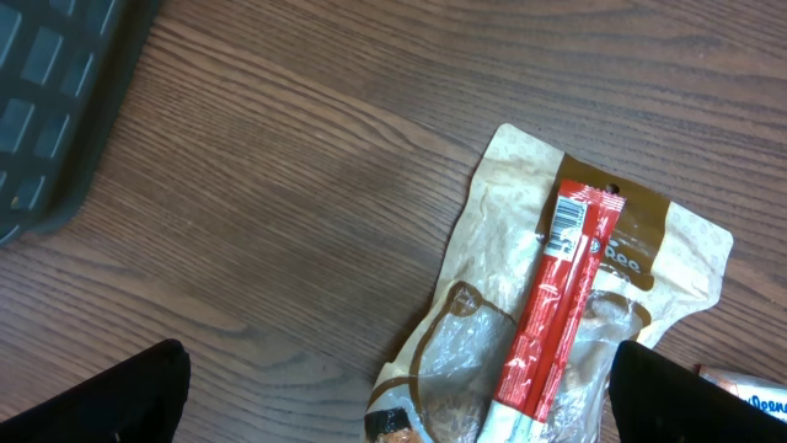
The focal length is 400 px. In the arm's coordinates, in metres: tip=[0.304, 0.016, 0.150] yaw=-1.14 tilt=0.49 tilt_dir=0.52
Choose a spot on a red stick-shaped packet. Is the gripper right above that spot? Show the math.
Red stick-shaped packet: pixel (588, 208)
Going straight down, the gripper lands at: (404, 284)
Error right in the picture ≈ 0.099 m
Error up in the picture ≈ 0.047 m
Picture right, in the arm's axes = (cos(yaw), sin(yaw)) = (cos(-1.14), sin(-1.14)) = (0.418, -0.909)
Picture up, in the arm's axes = (-sin(yaw), cos(yaw)) = (0.909, 0.418)
Move = error right × picture right + error up × picture up = 0.099 × (0.418, -0.909) + 0.047 × (0.909, 0.418) = (0.084, -0.070) m
New position = tip + move = (0.304, 0.016) + (0.084, -0.070) = (0.388, -0.054) m
Distance to move = √(0.084² + (-0.070)²) = 0.109 m
Lined up (within 0.02 m)? 0.109 ≥ 0.02, so no
